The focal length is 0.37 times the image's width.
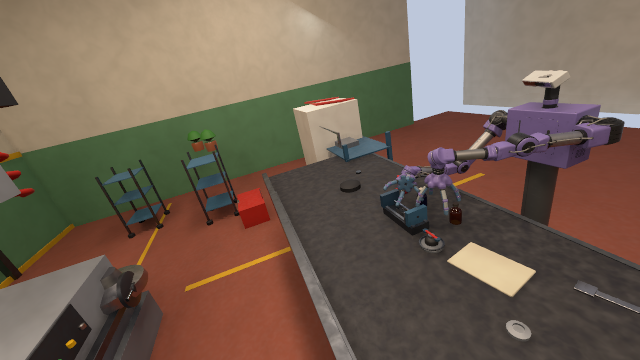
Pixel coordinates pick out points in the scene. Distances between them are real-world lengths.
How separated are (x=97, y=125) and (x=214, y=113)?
2.077 meters

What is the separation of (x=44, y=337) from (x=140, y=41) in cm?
495.0

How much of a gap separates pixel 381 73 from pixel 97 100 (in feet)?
19.536

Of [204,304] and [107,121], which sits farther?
[107,121]

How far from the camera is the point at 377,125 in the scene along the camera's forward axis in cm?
664.3

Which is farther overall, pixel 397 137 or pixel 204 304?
pixel 397 137

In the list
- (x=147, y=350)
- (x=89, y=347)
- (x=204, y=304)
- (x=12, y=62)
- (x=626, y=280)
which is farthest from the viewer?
(x=12, y=62)

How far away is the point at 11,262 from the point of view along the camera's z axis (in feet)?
12.037

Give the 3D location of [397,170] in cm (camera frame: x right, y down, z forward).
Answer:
(71.1, -8.7, 230.1)

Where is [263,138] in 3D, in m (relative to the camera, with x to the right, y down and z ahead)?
(-1.303, -0.957, 5.784)

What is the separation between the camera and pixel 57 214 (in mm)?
4857

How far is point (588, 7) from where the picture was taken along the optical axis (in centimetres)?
467.8

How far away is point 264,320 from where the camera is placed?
85.91 inches

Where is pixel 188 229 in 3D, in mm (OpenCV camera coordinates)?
(-2100, 790, 4006)

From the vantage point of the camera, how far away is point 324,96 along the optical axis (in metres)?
5.938

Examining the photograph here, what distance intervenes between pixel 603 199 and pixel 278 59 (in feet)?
18.098

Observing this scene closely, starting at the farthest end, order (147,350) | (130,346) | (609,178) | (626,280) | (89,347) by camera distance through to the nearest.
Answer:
(609,178) → (147,350) → (130,346) → (89,347) → (626,280)

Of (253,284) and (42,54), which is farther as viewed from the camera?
(42,54)

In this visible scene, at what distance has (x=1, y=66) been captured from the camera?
160.29 inches

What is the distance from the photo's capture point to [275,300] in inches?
92.77

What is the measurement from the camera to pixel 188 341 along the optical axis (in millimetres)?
2146

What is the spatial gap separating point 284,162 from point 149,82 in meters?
3.086

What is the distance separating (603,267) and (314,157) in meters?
2.750
